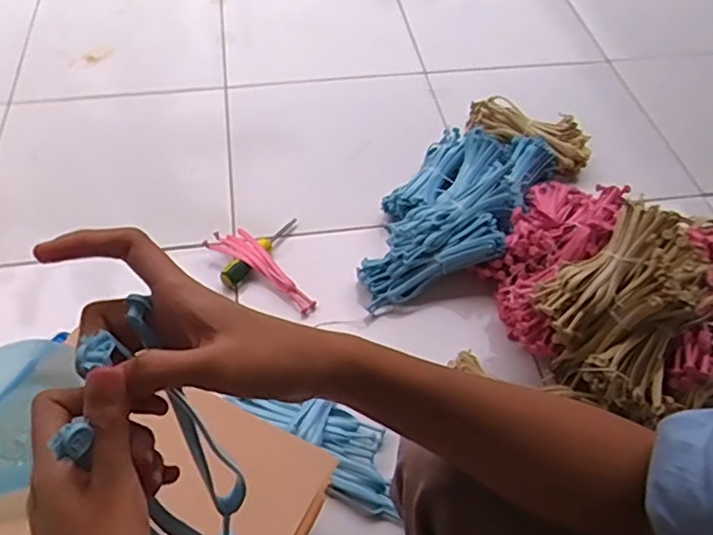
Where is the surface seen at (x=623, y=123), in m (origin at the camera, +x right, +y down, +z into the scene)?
(0.521, -0.281, 1.218)

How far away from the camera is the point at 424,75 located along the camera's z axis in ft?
3.876

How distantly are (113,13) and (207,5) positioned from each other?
20.2 cm

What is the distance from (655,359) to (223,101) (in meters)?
0.860

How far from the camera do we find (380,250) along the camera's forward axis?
918 mm

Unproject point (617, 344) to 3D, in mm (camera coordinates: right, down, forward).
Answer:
(310, 91, 741)

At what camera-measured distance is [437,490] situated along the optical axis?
371 millimetres

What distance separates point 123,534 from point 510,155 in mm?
867

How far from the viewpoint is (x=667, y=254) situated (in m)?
0.711

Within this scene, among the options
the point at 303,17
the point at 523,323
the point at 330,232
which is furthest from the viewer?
the point at 303,17

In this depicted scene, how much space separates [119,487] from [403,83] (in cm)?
100.1

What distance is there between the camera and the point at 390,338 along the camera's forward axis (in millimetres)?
863

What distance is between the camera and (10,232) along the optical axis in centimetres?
96.0

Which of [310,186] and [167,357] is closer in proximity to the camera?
[167,357]

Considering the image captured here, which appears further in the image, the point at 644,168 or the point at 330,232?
the point at 644,168

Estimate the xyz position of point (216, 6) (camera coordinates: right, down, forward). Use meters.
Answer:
(-0.294, -0.550, 1.313)

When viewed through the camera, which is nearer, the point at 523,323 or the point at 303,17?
the point at 523,323

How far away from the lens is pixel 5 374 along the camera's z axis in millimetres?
520

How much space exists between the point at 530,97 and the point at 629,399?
0.715 m

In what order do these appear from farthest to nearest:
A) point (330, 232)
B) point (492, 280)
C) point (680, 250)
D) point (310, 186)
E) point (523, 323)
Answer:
point (310, 186) → point (330, 232) → point (492, 280) → point (523, 323) → point (680, 250)

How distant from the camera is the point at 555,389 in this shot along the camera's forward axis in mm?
773

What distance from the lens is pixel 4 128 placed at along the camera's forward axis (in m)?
1.069

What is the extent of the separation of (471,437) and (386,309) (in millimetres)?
552
